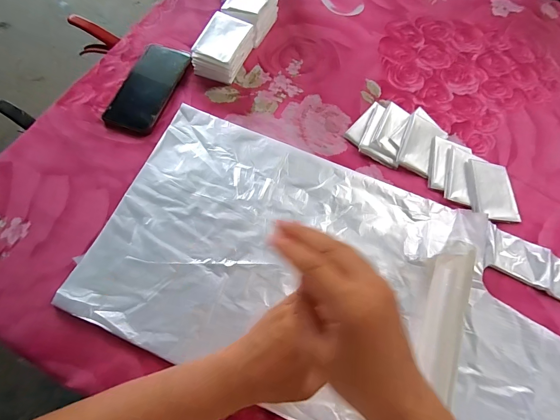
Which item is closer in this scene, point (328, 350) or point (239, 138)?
point (328, 350)

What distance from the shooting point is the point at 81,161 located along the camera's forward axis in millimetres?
403

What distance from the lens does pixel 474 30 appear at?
1.825ft

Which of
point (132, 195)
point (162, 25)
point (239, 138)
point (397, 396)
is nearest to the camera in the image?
point (397, 396)

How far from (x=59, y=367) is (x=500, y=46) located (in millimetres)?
812

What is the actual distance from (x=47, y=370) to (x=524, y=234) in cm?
60.4

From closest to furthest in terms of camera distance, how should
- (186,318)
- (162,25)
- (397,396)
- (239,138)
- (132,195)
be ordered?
(397,396) < (186,318) < (132,195) < (239,138) < (162,25)

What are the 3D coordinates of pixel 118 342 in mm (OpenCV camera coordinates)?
(-181, 149, 342)

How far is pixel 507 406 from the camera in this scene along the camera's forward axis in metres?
0.34

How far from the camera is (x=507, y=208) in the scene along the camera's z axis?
1.400 feet

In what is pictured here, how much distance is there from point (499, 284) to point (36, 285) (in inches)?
21.95

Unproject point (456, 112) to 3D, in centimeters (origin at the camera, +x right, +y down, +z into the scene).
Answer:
(27.7, -15.4, 48.7)

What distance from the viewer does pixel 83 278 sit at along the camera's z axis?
35.5 cm

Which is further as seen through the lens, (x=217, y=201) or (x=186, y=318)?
(x=217, y=201)

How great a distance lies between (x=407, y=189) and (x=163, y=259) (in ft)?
1.11

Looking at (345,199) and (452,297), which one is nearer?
(452,297)

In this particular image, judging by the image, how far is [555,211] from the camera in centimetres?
43.4

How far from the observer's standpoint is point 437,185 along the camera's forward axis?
0.43 m

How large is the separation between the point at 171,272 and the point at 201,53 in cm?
31.1

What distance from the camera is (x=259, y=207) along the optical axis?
39.9cm

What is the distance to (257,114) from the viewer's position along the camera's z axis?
1.506 ft

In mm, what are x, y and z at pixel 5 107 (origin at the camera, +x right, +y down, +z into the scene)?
(-435, -163, 471)

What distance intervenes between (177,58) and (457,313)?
522 millimetres
